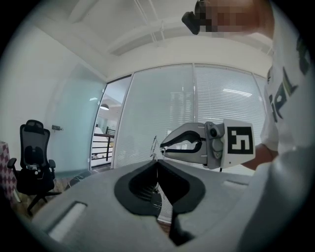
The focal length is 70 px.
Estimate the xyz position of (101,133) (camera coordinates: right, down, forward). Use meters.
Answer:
(-1.647, 0.222, 1.900)

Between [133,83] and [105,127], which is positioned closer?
[133,83]

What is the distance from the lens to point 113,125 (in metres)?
1.98

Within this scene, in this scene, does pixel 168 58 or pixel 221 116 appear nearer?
pixel 221 116

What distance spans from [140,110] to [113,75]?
1.46 metres

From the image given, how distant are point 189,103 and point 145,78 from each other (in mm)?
859

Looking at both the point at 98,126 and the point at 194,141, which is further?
the point at 98,126

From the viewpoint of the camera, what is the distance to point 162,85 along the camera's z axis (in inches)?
39.97

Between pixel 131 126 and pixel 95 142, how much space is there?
1528mm

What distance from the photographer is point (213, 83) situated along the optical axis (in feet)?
2.56

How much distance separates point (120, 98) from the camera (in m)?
1.81

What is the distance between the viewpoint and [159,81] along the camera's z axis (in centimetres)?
104.6

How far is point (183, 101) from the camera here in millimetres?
882

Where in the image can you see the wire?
(153, 146)

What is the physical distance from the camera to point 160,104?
972mm

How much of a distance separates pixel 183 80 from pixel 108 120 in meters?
2.26

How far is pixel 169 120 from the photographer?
89.3 cm

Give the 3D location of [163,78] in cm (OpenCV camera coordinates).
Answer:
(9.8, -74.0, 103.6)
